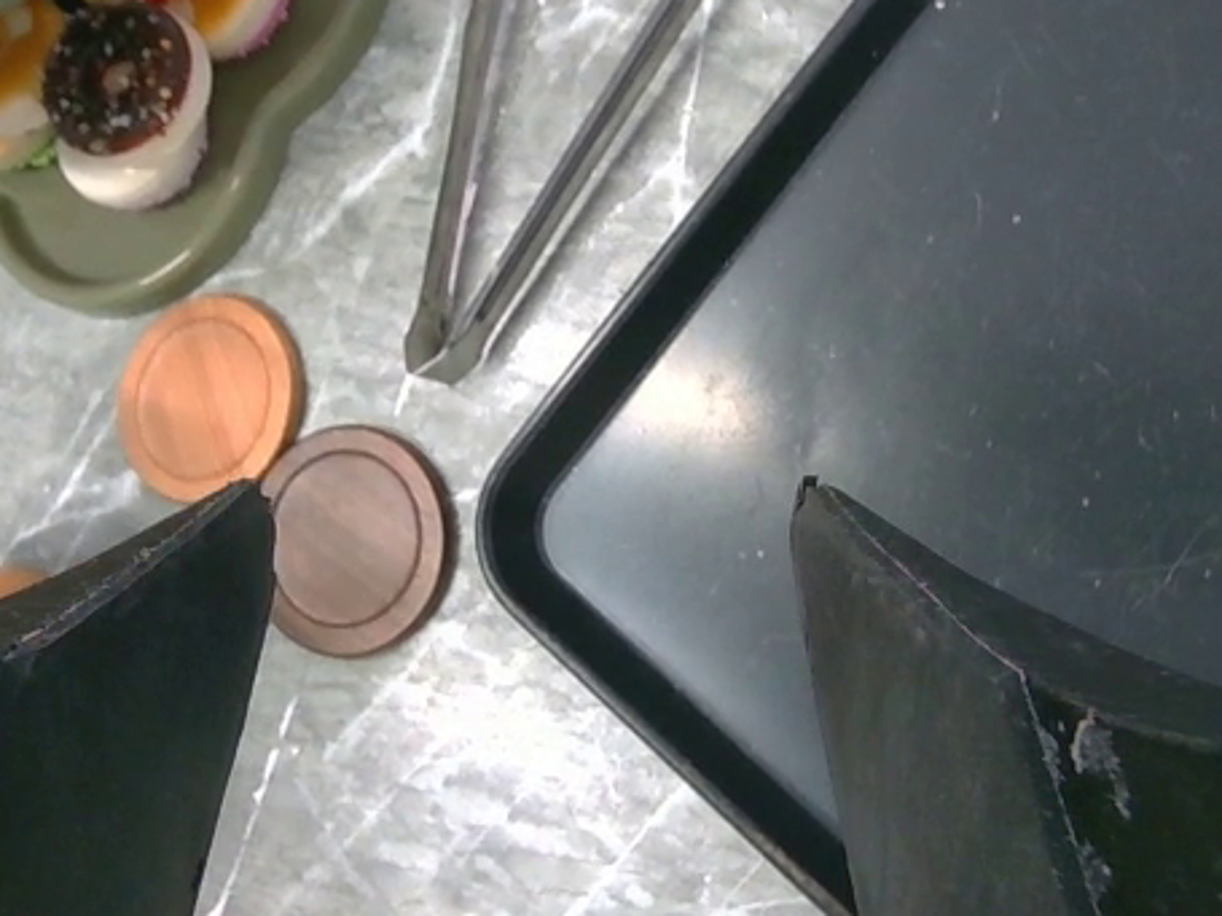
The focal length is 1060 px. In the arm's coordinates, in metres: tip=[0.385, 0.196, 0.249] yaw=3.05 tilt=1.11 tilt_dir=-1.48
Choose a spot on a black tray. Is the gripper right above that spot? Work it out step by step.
Black tray: pixel (1046, 275)
Spot straight below the gripper: (792, 558)
Gap right in the picture ≈ 0.088 m
Gap up in the picture ≈ 0.091 m
Picture right, in the arm's axes = (cos(yaw), sin(yaw)) = (cos(3.05), sin(3.05)) = (-0.996, 0.091)
Picture up, in the arm's axes = (-sin(yaw), cos(yaw)) = (-0.091, -0.996)
Move = gap right × picture right + gap up × picture up = 0.088 × (-0.996, 0.091) + 0.091 × (-0.091, -0.996) = (-0.096, -0.083) m
New position = tip + move = (0.385, 0.196) + (-0.096, -0.083) = (0.289, 0.113) m
Distance to move = √((-0.096)² + (-0.083)²) = 0.127 m
Lined up (within 0.02 m)? 0.127 ≥ 0.02, so no
